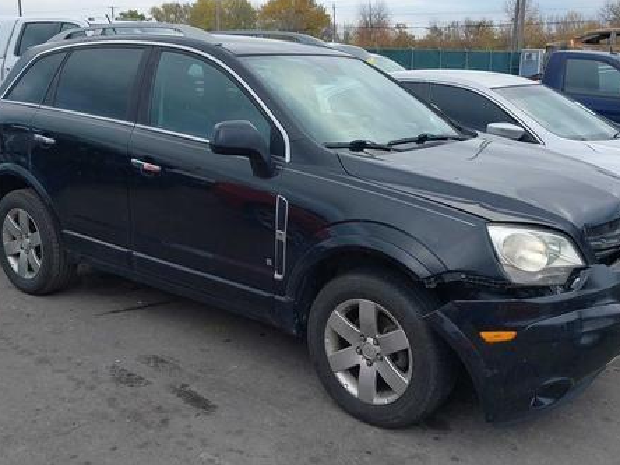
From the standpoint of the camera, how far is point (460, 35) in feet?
183

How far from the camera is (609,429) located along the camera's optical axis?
359cm

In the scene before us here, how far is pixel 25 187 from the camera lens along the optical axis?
5.26 metres

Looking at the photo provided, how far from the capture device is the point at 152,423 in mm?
3569

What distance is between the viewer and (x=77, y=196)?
4770 mm

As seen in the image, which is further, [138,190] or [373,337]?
[138,190]

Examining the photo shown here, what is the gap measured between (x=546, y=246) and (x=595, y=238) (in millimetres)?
376

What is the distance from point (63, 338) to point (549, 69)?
715cm

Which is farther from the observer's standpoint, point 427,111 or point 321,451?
point 427,111

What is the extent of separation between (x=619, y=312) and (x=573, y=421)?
70cm

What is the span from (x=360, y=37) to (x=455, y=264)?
191 ft

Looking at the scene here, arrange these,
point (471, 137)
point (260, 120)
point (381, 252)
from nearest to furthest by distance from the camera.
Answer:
point (381, 252) → point (260, 120) → point (471, 137)

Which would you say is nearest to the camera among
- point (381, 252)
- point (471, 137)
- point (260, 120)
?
point (381, 252)

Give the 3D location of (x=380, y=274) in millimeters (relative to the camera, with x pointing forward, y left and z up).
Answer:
(3417, -319, -189)

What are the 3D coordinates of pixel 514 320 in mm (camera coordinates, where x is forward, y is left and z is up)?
(3084, -835, -359)

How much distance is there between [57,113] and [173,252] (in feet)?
4.64

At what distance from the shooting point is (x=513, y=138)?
18.5 feet

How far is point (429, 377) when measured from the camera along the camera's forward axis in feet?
10.8

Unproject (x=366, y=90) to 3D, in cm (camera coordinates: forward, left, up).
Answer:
(461, -35, 87)

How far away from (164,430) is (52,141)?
2.25 meters

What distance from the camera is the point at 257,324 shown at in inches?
190

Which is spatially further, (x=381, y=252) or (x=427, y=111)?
(x=427, y=111)

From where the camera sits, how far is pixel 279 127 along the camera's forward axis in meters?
3.83
